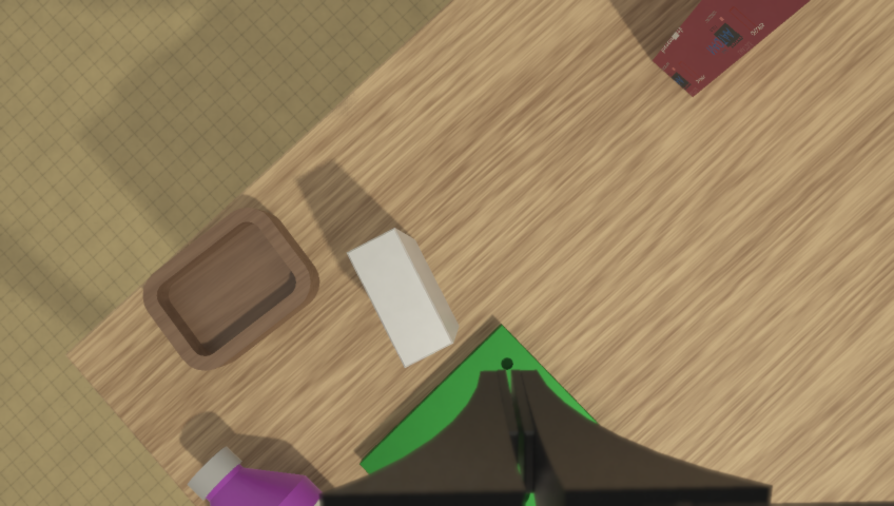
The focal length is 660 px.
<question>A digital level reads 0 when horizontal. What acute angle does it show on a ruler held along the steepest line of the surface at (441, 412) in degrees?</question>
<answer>Around 0 degrees</answer>
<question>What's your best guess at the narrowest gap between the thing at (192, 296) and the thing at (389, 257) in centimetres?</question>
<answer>Around 4.1 centimeters</answer>
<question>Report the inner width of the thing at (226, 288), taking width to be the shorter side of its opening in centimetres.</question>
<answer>Around 5.4 centimeters</answer>
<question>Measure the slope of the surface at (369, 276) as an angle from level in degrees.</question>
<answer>Around 0 degrees</answer>
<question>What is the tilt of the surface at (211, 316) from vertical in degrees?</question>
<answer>Around 90 degrees</answer>
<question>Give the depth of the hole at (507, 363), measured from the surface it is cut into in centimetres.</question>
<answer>Around 1.0 centimeters</answer>
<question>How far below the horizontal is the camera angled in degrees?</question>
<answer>Around 87 degrees</answer>
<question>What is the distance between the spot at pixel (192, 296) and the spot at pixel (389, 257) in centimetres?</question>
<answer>Around 17.6 centimeters</answer>
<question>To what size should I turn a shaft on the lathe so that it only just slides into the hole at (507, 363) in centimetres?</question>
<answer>Around 0.8 centimeters</answer>
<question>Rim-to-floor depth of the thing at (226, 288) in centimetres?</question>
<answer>Around 1.6 centimeters</answer>
